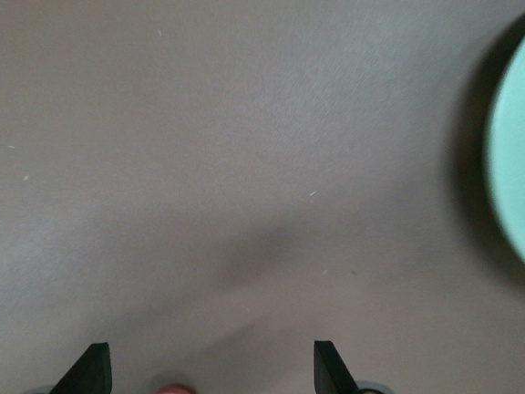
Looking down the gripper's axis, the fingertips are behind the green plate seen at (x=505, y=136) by 3.5 cm.
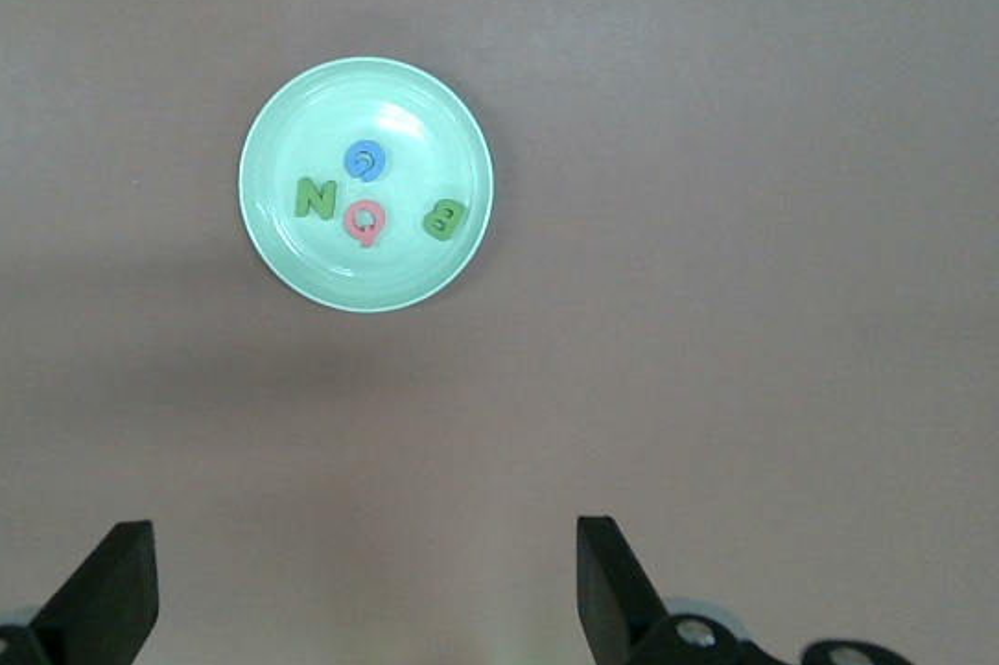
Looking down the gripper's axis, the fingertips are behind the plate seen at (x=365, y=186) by 42.5 cm.
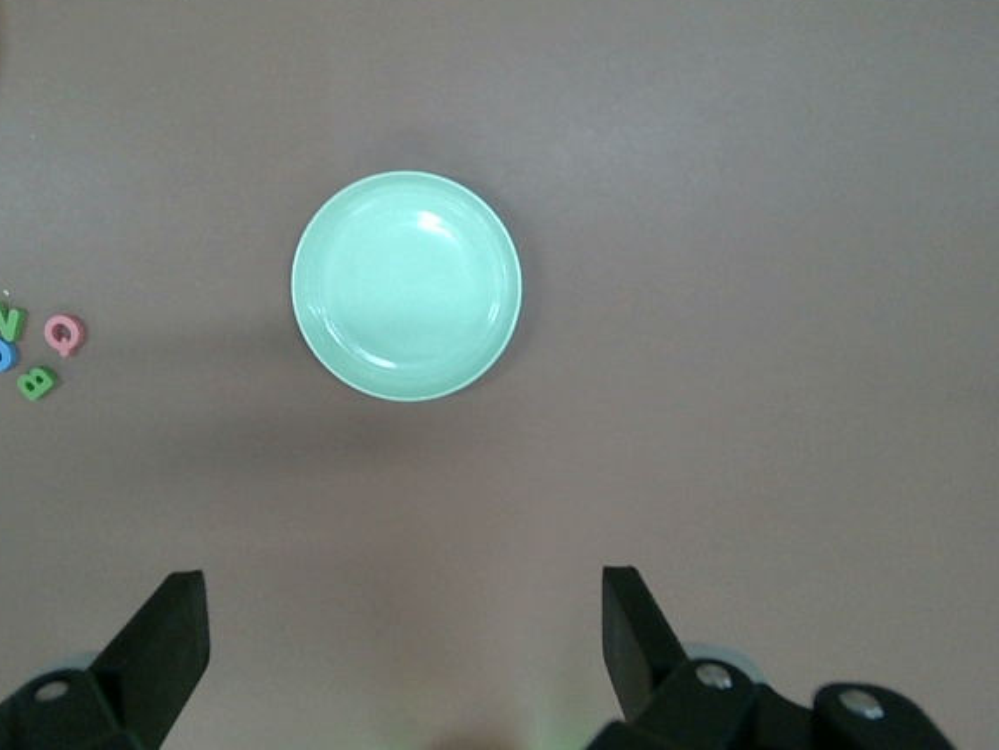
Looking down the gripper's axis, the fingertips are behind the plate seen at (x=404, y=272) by 44.4 cm.
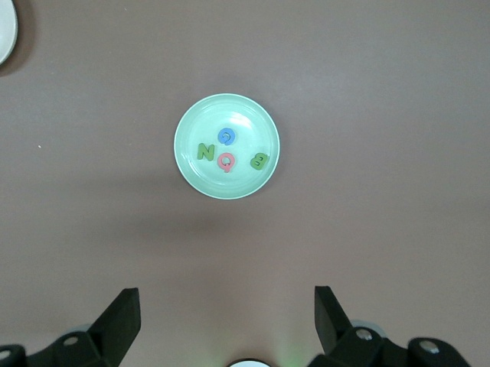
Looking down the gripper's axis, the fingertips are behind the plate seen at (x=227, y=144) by 42.5 cm.
